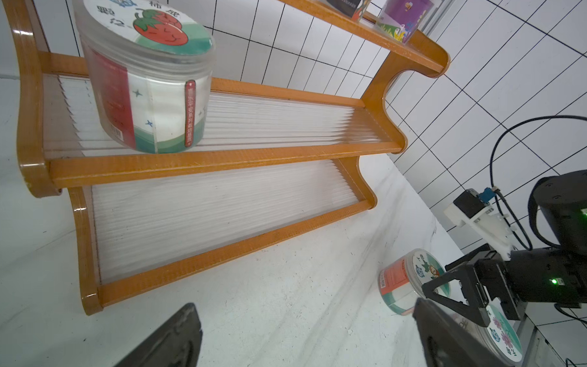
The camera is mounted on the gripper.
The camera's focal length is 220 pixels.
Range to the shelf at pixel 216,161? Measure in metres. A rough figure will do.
0.21 m
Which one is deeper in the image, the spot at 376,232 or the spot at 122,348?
the spot at 376,232
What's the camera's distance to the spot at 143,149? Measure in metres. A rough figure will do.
0.19 m
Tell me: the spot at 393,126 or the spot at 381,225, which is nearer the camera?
the spot at 393,126
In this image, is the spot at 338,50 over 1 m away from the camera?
no
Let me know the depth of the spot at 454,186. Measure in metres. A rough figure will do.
0.63 m
